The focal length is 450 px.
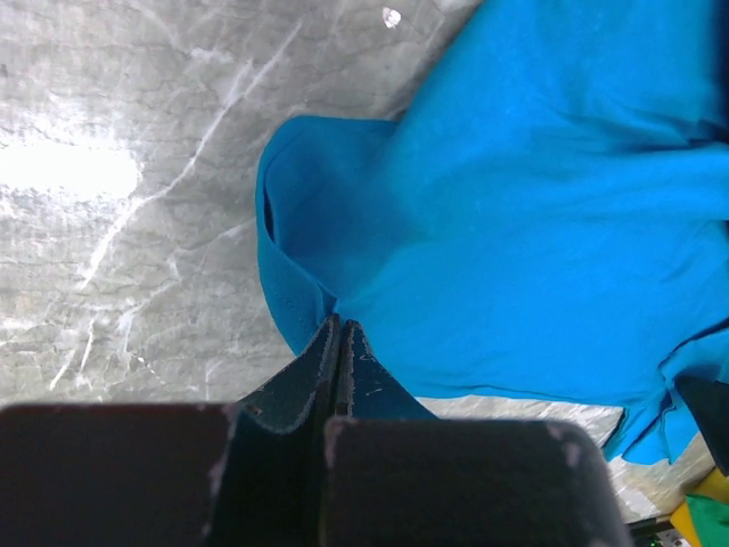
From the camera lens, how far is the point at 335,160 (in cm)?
18.2

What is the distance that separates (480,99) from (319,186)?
0.08 metres

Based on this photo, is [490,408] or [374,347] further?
[490,408]

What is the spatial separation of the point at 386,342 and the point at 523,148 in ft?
0.40

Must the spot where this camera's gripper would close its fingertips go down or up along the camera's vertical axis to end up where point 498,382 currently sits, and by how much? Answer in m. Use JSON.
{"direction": "down", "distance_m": 0.055}

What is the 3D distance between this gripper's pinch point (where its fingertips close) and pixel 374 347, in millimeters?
102

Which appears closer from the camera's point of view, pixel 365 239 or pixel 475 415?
pixel 365 239

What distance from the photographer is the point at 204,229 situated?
182 millimetres

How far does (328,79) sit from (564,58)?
0.11m

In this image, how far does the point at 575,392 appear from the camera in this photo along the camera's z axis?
1.124 feet

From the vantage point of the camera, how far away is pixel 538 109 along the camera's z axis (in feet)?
0.68

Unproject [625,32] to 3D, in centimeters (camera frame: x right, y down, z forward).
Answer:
(11.9, -11.0, 19.9)

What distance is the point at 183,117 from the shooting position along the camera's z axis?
159 mm

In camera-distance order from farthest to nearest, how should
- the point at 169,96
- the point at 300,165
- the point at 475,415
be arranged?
the point at 475,415
the point at 300,165
the point at 169,96

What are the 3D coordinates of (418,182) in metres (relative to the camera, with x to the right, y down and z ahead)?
(0.024, -0.041, 0.195)

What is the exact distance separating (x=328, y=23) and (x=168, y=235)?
3.98 inches

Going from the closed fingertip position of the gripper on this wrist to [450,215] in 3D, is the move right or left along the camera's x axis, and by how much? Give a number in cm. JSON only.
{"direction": "right", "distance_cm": 4.7}

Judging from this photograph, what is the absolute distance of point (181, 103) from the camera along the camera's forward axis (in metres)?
0.16

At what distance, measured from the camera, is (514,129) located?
0.674 feet

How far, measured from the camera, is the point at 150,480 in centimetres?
3.0

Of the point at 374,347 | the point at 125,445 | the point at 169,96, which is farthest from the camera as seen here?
the point at 374,347

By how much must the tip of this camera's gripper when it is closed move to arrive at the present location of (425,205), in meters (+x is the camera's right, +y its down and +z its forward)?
(0.034, -0.049, 0.052)

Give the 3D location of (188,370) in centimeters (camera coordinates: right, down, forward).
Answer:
(-8.5, 4.6, 21.6)

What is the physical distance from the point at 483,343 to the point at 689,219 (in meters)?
0.15

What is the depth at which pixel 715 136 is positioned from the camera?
0.25m

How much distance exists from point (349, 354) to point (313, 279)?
8.8 centimetres

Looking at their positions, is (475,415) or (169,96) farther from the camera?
(475,415)
